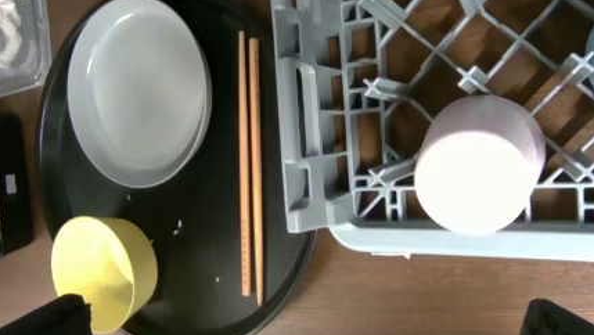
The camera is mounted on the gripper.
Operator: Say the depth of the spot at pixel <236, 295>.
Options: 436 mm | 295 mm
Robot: 436 mm
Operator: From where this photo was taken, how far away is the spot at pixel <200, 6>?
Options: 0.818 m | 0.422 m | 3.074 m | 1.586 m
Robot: 0.422 m
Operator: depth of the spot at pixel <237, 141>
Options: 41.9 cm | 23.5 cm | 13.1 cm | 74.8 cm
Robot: 41.9 cm
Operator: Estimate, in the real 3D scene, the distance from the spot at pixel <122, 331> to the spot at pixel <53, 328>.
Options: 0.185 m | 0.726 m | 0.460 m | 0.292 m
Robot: 0.460 m
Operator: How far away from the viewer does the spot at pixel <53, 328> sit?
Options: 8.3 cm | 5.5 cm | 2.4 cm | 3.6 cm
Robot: 8.3 cm
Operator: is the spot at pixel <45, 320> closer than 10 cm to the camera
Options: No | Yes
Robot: Yes
